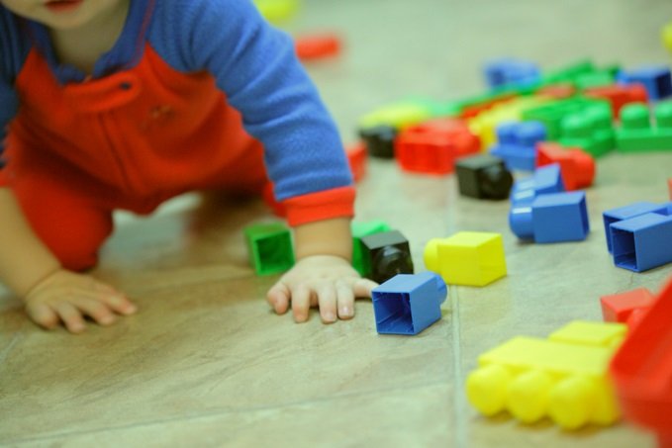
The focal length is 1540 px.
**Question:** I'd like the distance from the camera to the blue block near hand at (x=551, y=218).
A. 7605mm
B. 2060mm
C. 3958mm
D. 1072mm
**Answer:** D

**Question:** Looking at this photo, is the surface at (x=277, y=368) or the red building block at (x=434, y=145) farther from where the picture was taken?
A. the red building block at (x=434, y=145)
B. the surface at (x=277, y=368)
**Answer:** A

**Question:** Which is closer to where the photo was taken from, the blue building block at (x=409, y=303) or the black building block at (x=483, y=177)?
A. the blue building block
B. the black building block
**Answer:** A

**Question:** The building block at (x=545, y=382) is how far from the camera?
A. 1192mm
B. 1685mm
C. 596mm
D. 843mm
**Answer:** D

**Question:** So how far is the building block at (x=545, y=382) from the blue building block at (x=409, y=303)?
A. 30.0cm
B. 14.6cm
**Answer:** B

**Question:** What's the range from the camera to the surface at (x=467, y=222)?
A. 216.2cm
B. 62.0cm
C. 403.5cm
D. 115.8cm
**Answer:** D

